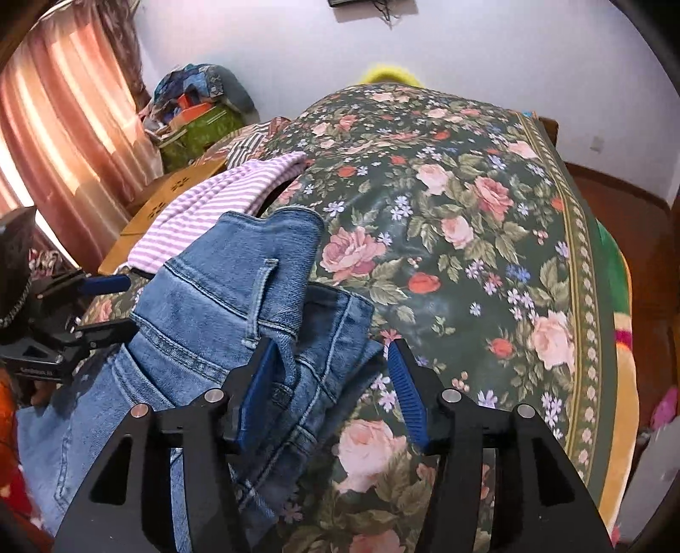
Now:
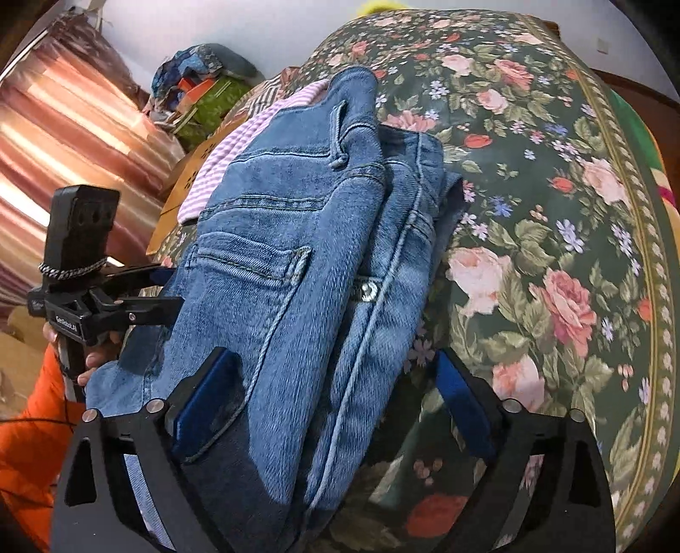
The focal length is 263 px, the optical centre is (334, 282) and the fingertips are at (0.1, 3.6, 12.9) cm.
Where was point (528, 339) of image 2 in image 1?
[397, 517]
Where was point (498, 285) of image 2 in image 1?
[381, 467]
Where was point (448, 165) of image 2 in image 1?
[381, 309]
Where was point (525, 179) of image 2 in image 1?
[460, 338]
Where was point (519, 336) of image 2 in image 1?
[389, 514]
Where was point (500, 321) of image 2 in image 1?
[372, 500]
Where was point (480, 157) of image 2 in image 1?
[420, 305]
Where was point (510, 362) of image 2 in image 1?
[372, 534]
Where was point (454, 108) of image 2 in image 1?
[412, 235]
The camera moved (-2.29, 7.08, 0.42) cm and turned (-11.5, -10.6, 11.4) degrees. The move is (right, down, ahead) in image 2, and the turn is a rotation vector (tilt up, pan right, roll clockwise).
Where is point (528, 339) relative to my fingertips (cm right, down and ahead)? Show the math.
Same point in image 1: (397, 517)
Lens distortion: too large to triangulate
Depth by eye: about 11.3 cm
Right of the camera: about 10.6 cm
Down from the camera: about 3.2 cm
From the fingertips = (right, down, depth) - fingertips = (10.6, 3.2, 11.3) - (0.1, 3.6, 12.9) = (10.5, -0.4, -1.6) cm
Is that point where the fingertips would close? no
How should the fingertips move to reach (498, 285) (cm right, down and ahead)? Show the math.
Same point in image 1: (381, 467)
Lens distortion: too large to triangulate
Depth by eye: about 13.5 cm
Right of the camera: about 9.7 cm
Down from the camera: about 0.2 cm
From the fingertips = (right, down, depth) - fingertips = (9.7, 0.2, 13.5) - (0.1, 3.6, 12.9) = (9.6, -3.4, 0.6) cm
Is that point where the fingertips would close? no
